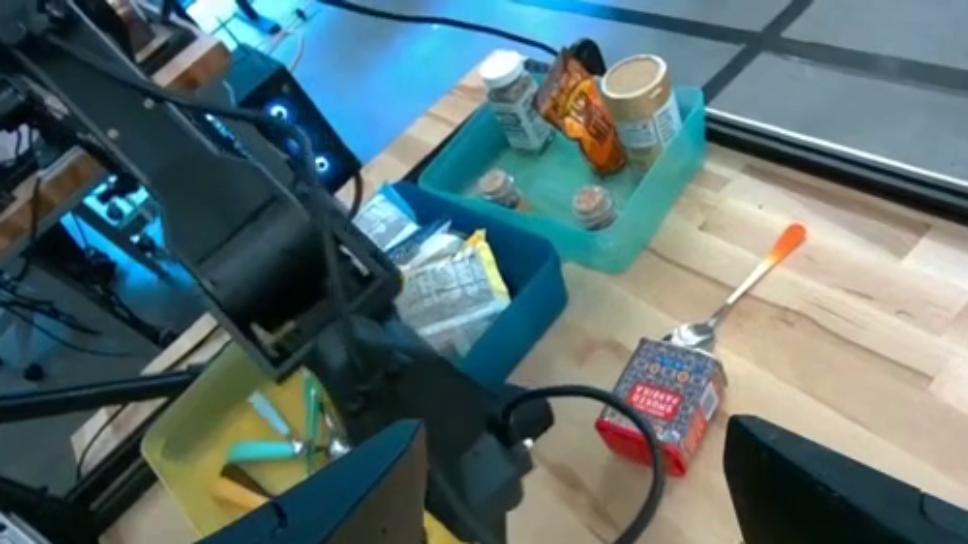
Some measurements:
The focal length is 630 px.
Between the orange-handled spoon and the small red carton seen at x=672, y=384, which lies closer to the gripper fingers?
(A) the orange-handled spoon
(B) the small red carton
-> B
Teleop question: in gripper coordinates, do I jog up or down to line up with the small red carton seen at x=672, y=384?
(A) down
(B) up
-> A
